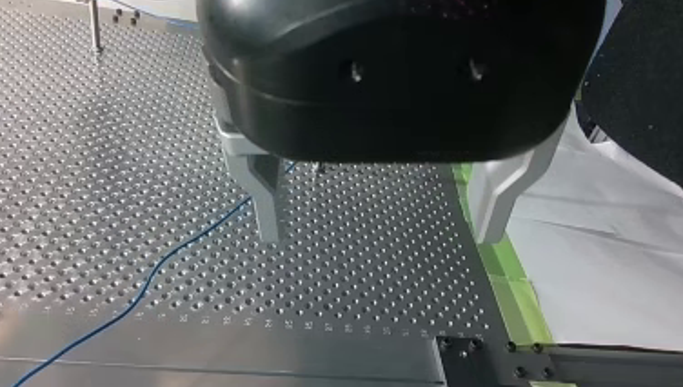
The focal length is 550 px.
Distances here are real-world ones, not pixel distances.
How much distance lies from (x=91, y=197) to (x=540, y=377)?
1.686 feet

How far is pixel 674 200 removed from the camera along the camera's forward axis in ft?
2.865

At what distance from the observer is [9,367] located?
1.464ft

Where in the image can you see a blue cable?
(191, 240)

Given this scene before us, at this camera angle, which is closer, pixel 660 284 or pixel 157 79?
pixel 660 284

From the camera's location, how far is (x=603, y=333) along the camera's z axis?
0.615 m

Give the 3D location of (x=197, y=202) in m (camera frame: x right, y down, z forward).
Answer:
(-0.169, 0.011, 0.644)

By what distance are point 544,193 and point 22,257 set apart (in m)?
0.675

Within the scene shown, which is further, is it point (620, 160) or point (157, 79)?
point (620, 160)

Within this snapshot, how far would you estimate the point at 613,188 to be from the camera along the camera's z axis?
86.9cm

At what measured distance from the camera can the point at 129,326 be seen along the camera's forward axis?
0.499 m

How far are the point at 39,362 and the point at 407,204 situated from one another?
0.449m

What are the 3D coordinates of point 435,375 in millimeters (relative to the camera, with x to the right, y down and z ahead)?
(89, 173, 523)

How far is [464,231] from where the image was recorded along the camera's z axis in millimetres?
699

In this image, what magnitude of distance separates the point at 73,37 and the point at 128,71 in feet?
0.425

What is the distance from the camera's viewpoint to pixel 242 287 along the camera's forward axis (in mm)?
559

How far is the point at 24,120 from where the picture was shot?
697mm

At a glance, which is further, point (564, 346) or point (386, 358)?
point (564, 346)
